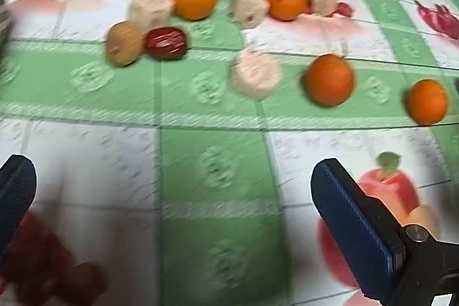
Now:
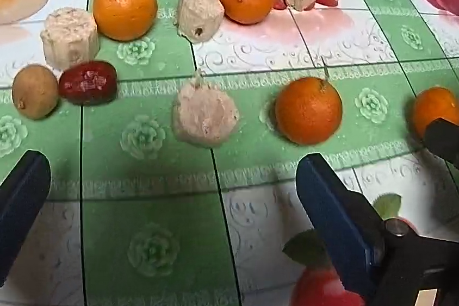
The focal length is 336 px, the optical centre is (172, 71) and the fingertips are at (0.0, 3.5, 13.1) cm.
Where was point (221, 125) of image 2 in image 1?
[268, 80]
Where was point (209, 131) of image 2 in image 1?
[259, 83]
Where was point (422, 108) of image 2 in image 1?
[417, 97]
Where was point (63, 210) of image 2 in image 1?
[143, 132]
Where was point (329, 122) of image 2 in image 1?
[347, 90]
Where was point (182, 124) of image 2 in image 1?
[239, 77]
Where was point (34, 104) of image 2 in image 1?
[127, 50]
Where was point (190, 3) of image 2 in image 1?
out of view
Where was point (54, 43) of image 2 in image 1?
[140, 11]
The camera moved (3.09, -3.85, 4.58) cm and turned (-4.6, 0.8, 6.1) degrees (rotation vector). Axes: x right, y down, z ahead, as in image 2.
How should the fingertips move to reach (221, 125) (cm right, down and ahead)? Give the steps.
Same point in image 1: (268, 80)
Lens distortion: small
With the camera's turn undone = (268, 80) rotated by (4.6, -0.8, -6.1) degrees = (262, 43)
Shift in y = 43 - 125 = -82 px
Pixels from centre = 43 - 71 = -28 px
Depth = (focal length * move down - pixels from centre * move ahead) / shift = (336 * (-3.85) - (-28) * 4.58) / (-82) = (-1293.6 - (-128.24)) / (-82) = -1165.36 / (-82) = 14.2 cm
Right of the camera = (x - centre x) * depth / focal length = (221 - 172) * 14.2 / 336 = 2.1 cm
Down from the camera = (y - centre y) * depth / focal length = (125 - 71) * 14.2 / 336 = 2.3 cm
Offset = (right, down, depth) - fingertips = (2.1, 2.3, 14.2) - (0.0, 3.5, 13.1) = (2.1, -1.2, 1.1) cm
Between the fingers? maybe
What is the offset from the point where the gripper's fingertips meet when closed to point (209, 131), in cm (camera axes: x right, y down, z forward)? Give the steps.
Same point in image 1: (259, 83)
Lens distortion: small
With the camera's turn undone = (259, 83) rotated by (4.6, -0.8, -6.1) degrees = (253, 47)
Shift in y = 47 - 131 = -84 px
Pixels from centre = 47 - 71 = -24 px
Depth = (focal length * move down - pixels from centre * move ahead) / shift = (336 * (-3.85) - (-24) * 4.58) / (-84) = (-1293.6 - (-109.92)) / (-84) = -1183.68 / (-84) = 14.1 cm
Right of the camera = (x - centre x) * depth / focal length = (209 - 172) * 14.1 / 336 = 1.6 cm
Down from the camera = (y - centre y) * depth / focal length = (131 - 71) * 14.1 / 336 = 2.5 cm
Offset = (right, down, depth) - fingertips = (1.6, 2.5, 14.1) - (0.0, 3.5, 13.1) = (1.6, -1.0, 1.0) cm
Between the fingers? maybe
